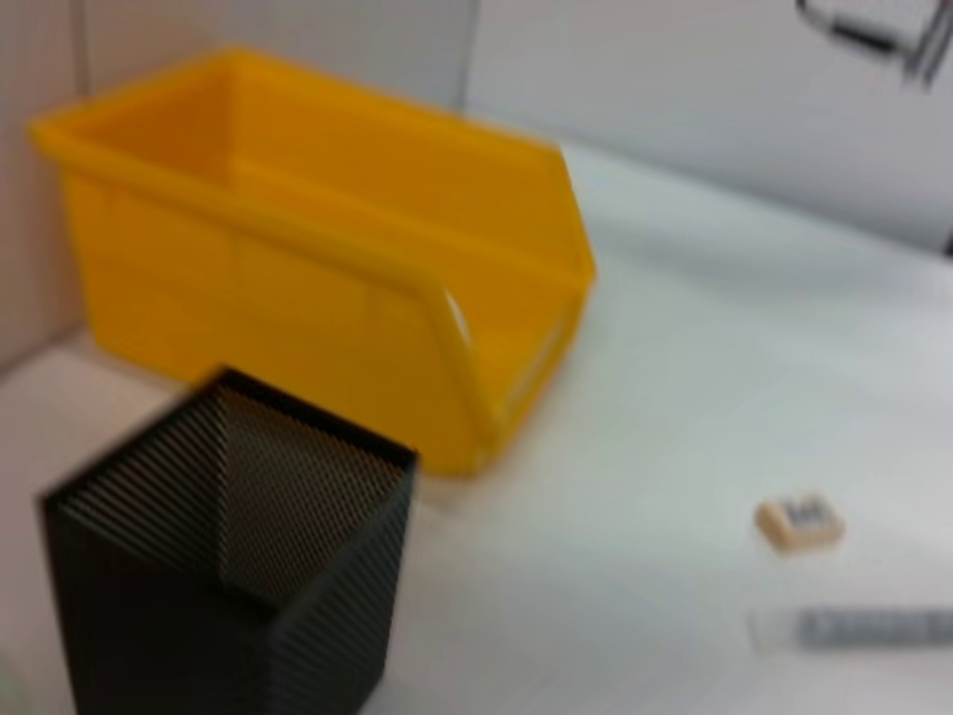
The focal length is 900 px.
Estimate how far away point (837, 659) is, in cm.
35.8
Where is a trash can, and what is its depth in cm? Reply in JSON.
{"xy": [329, 298], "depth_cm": 35.4}
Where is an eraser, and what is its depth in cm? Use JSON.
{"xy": [800, 522], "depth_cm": 40.6}
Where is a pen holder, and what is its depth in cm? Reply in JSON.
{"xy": [225, 583], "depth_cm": 32.6}
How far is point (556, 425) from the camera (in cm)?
44.5
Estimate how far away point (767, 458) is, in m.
0.449
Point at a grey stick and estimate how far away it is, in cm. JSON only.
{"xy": [864, 630], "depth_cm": 36.9}
